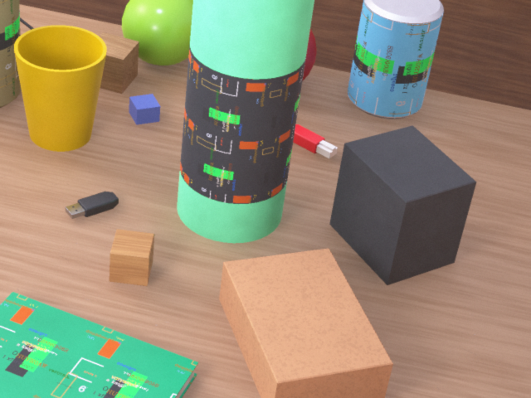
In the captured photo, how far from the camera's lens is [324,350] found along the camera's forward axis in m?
0.79

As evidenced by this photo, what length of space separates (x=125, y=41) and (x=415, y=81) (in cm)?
27.5

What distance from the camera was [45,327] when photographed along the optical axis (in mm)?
810

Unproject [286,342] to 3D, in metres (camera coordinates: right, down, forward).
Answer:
(0.014, 0.098, 0.788)

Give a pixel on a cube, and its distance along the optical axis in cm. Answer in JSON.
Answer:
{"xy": [131, 257], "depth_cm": 85.7}

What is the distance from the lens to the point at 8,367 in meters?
0.78

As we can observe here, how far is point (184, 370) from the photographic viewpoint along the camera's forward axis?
2.598ft

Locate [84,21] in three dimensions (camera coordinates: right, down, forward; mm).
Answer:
(-186, -183, 1183)

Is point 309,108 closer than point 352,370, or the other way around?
point 352,370

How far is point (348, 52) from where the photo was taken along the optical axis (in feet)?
4.65

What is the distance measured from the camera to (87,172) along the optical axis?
3.212 ft

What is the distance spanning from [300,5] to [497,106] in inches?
15.28

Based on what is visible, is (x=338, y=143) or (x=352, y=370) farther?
(x=338, y=143)

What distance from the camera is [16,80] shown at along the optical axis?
1.04 meters

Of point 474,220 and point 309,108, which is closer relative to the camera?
point 474,220

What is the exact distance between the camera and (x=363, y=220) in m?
0.91

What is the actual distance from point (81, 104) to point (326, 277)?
27.3 cm

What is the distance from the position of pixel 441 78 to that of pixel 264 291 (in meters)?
0.66
